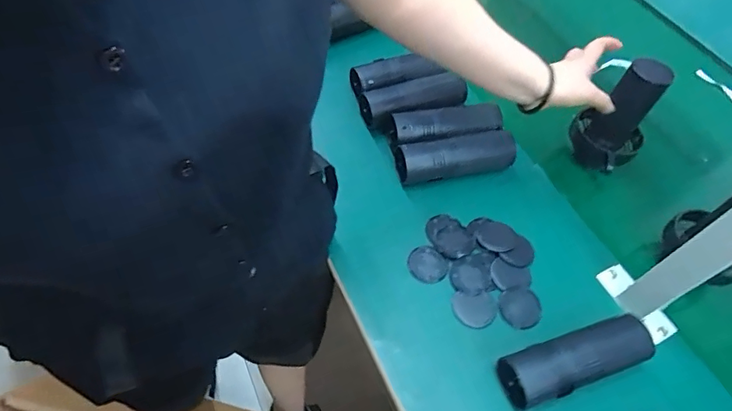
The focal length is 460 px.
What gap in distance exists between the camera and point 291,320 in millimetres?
562

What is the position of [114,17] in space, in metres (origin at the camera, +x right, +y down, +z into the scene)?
(-0.102, -0.077, 0.186)

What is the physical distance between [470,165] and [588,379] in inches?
12.24

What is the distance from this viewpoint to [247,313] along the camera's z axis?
428mm

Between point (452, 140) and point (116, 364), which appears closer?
point (116, 364)

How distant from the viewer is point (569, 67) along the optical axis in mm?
557

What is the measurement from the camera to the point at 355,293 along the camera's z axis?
0.55 m

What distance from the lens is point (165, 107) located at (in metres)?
0.21

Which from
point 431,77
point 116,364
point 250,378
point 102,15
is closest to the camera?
point 102,15

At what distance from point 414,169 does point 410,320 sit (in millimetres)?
202

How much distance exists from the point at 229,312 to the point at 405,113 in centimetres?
37.8

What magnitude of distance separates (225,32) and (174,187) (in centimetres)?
8.0

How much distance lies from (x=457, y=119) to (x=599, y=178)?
0.781 feet

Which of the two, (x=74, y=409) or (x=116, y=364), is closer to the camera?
(x=116, y=364)

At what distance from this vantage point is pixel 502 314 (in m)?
0.55

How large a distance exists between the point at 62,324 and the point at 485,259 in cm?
45.1

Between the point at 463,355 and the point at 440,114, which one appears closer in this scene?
the point at 463,355

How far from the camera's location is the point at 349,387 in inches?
43.34

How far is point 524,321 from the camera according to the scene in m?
0.55

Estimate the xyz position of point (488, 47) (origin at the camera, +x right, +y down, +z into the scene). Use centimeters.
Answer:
(13.0, -16.7, 48.5)

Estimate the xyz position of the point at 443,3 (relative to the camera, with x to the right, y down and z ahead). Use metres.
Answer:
(0.077, -0.202, 0.457)

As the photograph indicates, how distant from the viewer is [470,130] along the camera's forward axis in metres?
0.65

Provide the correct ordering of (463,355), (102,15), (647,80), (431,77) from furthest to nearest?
(431,77) > (647,80) > (463,355) > (102,15)
